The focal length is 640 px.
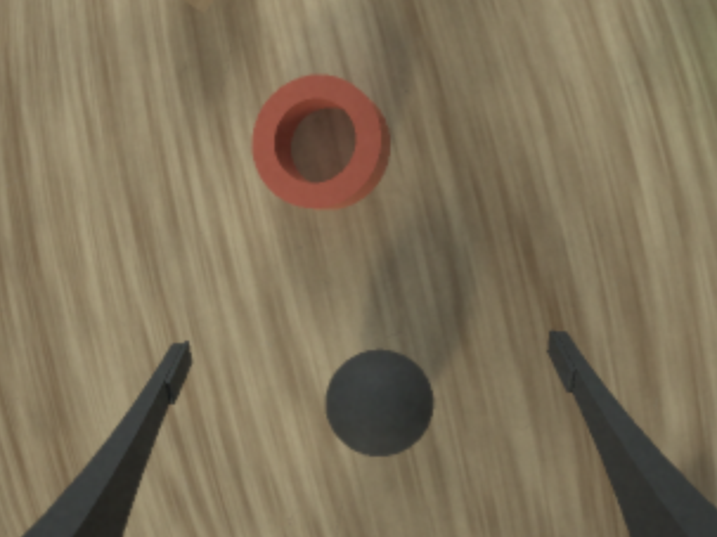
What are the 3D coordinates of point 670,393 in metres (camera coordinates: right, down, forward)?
(0.120, 0.050, 0.223)

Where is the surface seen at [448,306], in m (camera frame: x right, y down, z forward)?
(0.034, 0.015, 0.242)

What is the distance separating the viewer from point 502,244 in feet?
0.77

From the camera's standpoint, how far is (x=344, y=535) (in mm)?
258

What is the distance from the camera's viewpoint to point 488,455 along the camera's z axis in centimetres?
24.1

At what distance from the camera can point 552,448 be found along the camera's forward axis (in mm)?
235

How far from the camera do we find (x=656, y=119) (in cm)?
21.8

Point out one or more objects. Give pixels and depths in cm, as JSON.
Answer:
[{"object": "ball", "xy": [379, 403], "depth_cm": 21.0}]

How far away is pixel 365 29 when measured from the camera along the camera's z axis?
24.3cm

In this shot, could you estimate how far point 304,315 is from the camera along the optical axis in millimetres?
256

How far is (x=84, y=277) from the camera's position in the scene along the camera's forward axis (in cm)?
28.2
